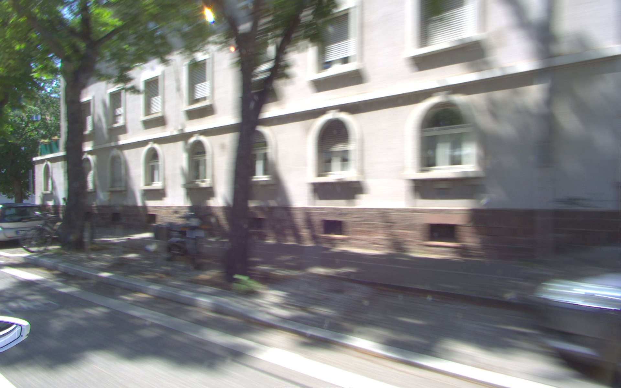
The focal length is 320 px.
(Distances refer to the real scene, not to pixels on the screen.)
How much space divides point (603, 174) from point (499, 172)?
175 cm

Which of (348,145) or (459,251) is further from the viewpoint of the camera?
(348,145)

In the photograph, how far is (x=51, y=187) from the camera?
19.8 m

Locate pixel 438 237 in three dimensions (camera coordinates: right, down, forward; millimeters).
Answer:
(3156, 902, 7859)

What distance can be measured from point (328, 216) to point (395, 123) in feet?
10.1

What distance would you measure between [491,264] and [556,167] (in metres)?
2.32

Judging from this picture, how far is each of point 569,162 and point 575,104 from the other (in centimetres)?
112

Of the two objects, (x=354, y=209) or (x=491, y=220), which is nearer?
(x=491, y=220)

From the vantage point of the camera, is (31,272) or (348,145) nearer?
(31,272)

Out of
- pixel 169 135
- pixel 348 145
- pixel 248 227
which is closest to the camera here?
pixel 248 227

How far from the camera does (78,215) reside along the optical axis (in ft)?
29.2

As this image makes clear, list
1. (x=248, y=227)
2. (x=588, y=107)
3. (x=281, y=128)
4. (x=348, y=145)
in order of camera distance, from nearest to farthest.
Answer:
(x=248, y=227)
(x=588, y=107)
(x=348, y=145)
(x=281, y=128)

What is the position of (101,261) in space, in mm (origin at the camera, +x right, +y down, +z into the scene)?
(-4906, 1380, 7427)

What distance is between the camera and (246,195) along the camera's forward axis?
553cm

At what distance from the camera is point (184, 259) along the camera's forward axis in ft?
24.9

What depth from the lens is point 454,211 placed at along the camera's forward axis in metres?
7.54

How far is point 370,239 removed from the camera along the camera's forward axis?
8.64m

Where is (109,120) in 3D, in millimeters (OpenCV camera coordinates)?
(-10232, -3865, 16123)

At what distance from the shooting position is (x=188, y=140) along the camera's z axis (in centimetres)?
1287

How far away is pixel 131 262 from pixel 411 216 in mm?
6788

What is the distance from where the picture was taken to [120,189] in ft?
51.5

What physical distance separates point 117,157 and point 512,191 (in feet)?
55.6

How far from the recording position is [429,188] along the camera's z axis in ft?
25.9
